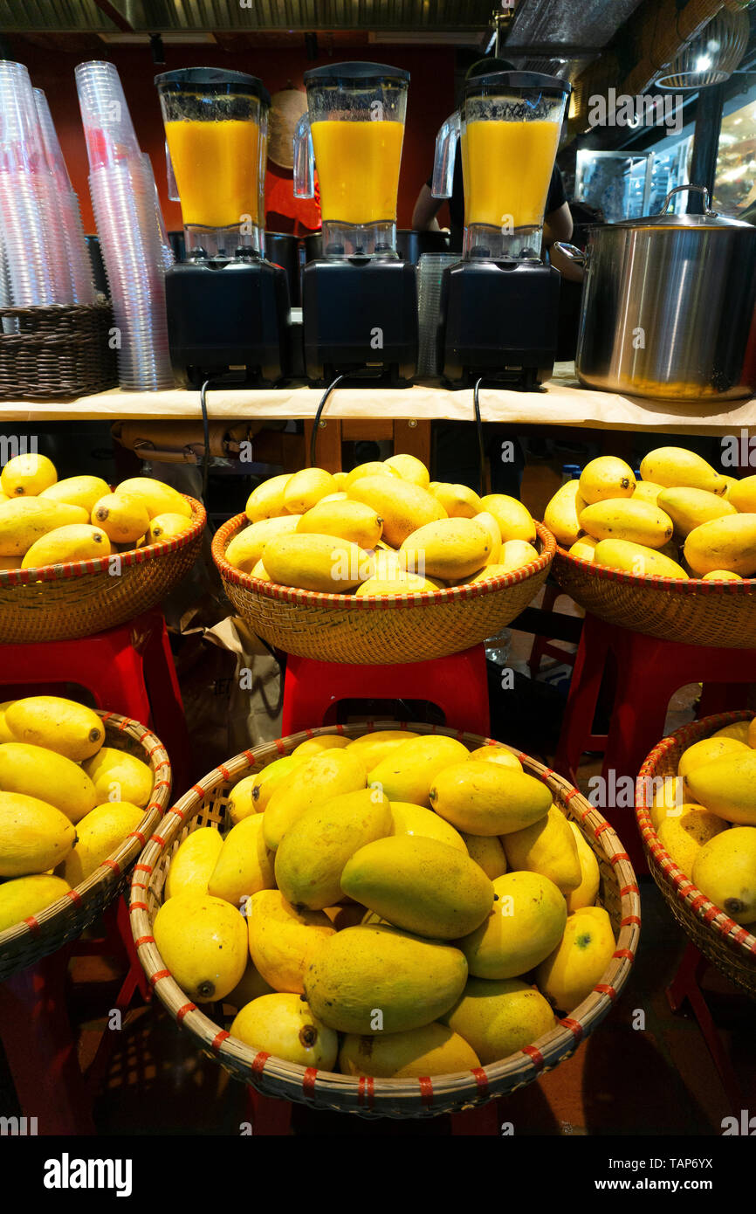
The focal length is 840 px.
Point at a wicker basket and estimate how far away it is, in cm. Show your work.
Pixel: (382, 1090)
Endpoints: (131, 927), (622, 984)
Size in pixels = sqrt((622 - 131)^2 + (984 - 927)^2) = 494 px
True size ≈ 41.8 cm
Distance = focal length * true size / size in pixels = 840 * 41.8 / 494 = 71.1 cm
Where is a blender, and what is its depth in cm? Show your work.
Pixel: (357, 226)
Endpoints: (350, 63), (361, 376)
Size in pixels = sqrt((361 - 350)^2 + (376 - 63)^2) = 313 px
True size ≈ 50.9 cm
Distance = focal length * true size / size in pixels = 840 * 50.9 / 313 = 136.6 cm
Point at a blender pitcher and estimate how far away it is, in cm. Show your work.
Pixel: (352, 155)
Endpoints: (352, 63), (354, 255)
Size in pixels = sqrt((354 - 352)^2 + (255 - 63)^2) = 192 px
True size ≈ 31.4 cm
Distance = focal length * true size / size in pixels = 840 * 31.4 / 192 = 137.4 cm
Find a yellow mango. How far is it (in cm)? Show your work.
Pixel: (382, 980)
Endpoints: (305, 984), (466, 976)
Size in pixels = sqrt((466 - 305)^2 + (984 - 976)^2) = 161 px
True size ≈ 13.4 cm
Distance = focal length * true size / size in pixels = 840 * 13.4 / 161 = 69.9 cm
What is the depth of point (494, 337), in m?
1.349
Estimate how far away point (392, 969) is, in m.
0.689
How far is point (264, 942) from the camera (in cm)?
77.1
